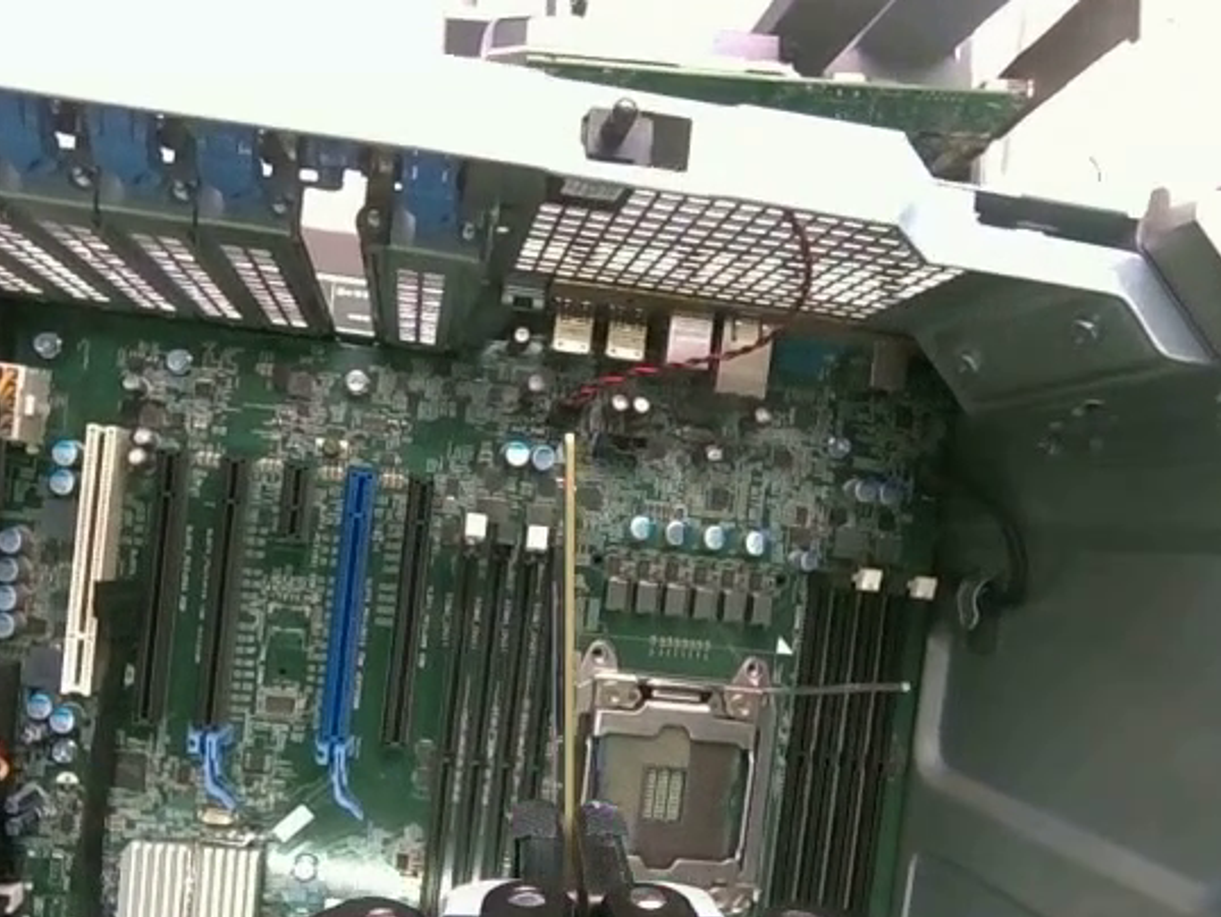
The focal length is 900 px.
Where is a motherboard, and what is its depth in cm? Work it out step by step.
Location: (278, 568)
Endpoints: (23, 676), (902, 676)
Size in the image = 902 − 23 = 879 px
True size ≈ 30.1 cm
Distance = focal length × true size / size in the image = 900 × 30.1 / 879 = 30.8 cm
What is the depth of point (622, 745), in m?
0.311
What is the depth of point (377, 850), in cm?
30.6
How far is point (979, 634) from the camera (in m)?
0.302
